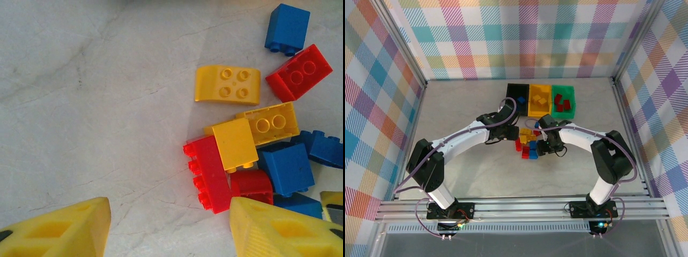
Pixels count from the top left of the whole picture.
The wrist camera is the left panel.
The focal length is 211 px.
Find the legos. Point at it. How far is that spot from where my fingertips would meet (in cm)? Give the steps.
Where the fingertips would meet: pixel (170, 208), depth: about 9.3 cm
Legos: pixel (233, 142), depth: about 17.6 cm
Forward = object depth - fingertip depth = 17.6 - 9.3 = 8.3 cm
Right of the fingertips: about 5.4 cm
Down from the fingertips: about -2.4 cm
Distance = sqrt(forward^2 + right^2 + down^2) = sqrt(8.3^2 + 5.4^2 + (-2.4)^2) = 10.2 cm
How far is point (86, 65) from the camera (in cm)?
19.7
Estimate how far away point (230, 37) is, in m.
0.210
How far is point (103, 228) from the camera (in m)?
0.085
